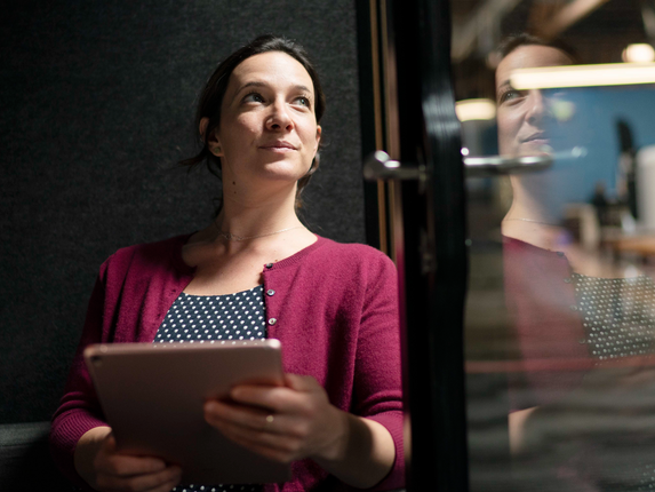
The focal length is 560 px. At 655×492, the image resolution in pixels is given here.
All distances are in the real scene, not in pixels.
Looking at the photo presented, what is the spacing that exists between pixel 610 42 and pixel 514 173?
8444 mm

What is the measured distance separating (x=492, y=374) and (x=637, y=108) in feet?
3.47

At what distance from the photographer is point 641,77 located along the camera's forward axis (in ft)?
5.98

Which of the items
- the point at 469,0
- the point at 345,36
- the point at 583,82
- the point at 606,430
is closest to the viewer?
the point at 469,0

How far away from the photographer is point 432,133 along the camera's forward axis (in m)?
0.45

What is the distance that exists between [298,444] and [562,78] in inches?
29.4

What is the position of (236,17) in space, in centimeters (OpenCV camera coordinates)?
(-21, -54, 132)

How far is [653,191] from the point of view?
4658mm

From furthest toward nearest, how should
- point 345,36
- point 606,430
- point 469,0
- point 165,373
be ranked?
point 345,36, point 606,430, point 469,0, point 165,373

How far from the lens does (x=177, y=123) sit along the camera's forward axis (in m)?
1.32

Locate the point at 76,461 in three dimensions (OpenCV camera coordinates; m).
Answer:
(-0.36, 0.31, 0.81)

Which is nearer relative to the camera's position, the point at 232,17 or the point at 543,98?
the point at 543,98

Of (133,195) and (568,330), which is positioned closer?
(568,330)

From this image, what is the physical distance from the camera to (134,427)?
58 centimetres

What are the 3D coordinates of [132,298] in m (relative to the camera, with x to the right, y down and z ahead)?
(-0.33, 0.09, 0.95)

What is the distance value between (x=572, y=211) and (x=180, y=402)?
873 millimetres

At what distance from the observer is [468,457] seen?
48cm

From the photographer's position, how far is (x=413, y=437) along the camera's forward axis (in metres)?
0.49

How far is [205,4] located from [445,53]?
101 cm

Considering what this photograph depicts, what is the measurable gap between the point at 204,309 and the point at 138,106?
630mm

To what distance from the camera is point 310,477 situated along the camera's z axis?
33.6 inches

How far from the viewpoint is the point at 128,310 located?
0.94 metres
